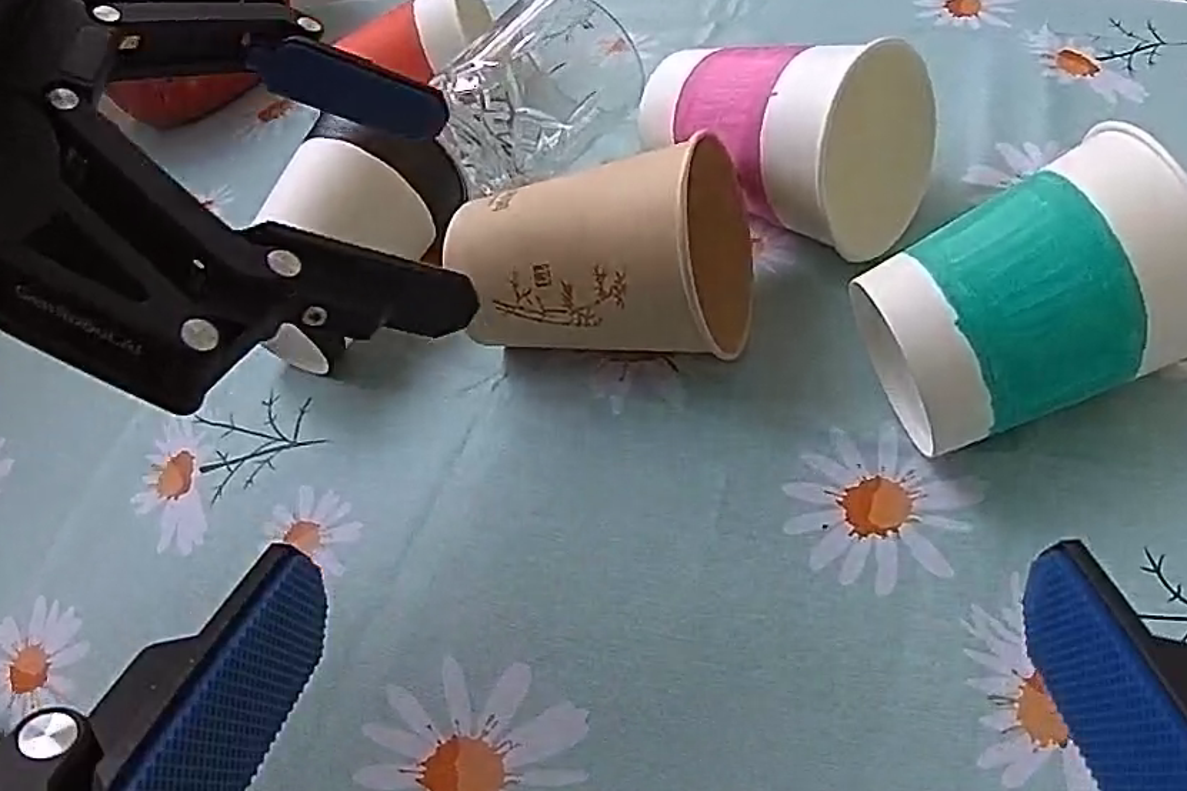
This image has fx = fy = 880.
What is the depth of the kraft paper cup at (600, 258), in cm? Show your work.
True span ≈ 5.8 cm
Endpoints: (578, 172), (626, 354)
Span in pixels = √((626 - 578)² + (354 - 172)²) = 188 px
Depth = focal length × true span / span in pixels = 880 × 5.8 / 188 = 27.1 cm
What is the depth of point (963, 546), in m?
0.224
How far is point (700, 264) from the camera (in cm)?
27.4
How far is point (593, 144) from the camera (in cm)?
35.9
